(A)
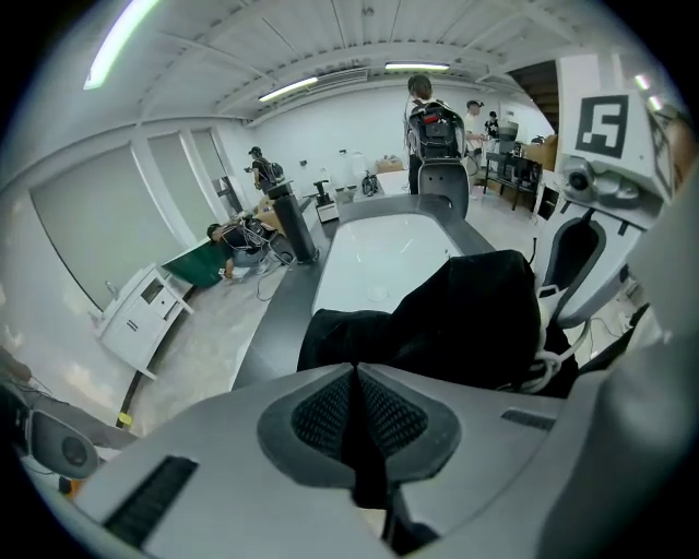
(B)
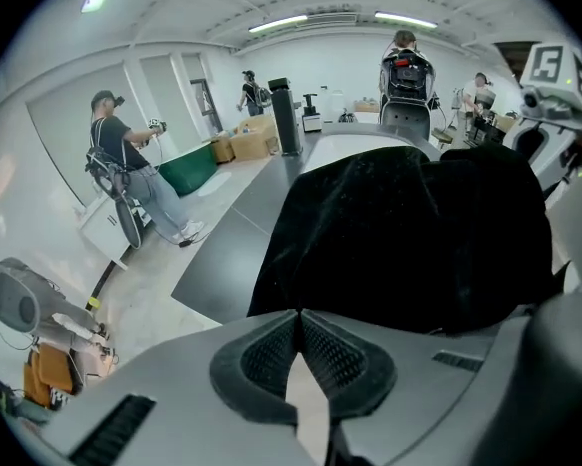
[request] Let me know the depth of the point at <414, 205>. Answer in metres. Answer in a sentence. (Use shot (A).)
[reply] It's about 0.55 metres away.
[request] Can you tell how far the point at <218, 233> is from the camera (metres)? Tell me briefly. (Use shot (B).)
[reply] Roughly 0.22 metres from the viewpoint.
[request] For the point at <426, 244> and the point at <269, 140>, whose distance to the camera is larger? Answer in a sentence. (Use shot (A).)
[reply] The point at <269, 140>, it's more distant.
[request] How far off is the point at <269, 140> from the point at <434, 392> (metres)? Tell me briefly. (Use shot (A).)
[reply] approx 5.16 metres
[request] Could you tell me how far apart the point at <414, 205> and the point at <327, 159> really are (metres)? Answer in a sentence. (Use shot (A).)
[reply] They're about 4.18 metres apart.
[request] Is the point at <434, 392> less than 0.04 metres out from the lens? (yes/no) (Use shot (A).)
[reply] no
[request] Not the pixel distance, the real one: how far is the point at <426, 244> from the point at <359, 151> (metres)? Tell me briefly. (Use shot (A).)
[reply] Somewhere around 4.25 metres.
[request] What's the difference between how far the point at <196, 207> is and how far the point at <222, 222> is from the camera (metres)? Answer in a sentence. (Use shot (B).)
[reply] I'd say 1.57 metres.
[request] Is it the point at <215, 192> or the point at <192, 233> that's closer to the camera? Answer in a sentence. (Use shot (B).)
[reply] The point at <192, 233> is nearer.
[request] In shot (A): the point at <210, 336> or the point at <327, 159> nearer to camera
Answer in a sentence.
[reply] The point at <210, 336> is closer.
